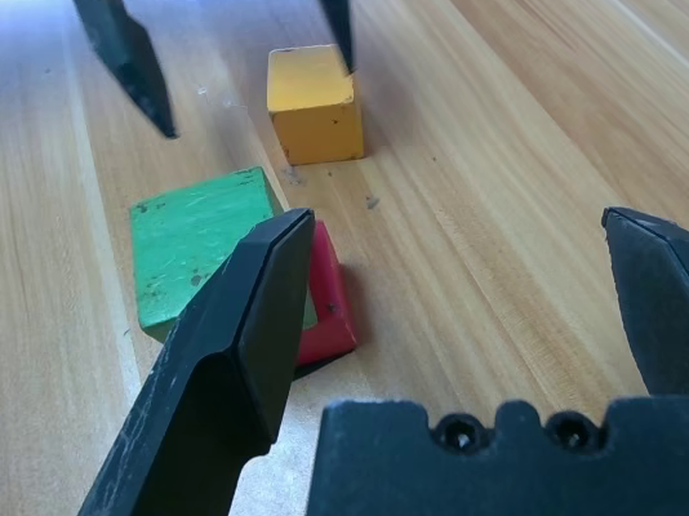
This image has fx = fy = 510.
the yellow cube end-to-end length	5.5 centimetres.
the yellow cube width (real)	3.9 centimetres.
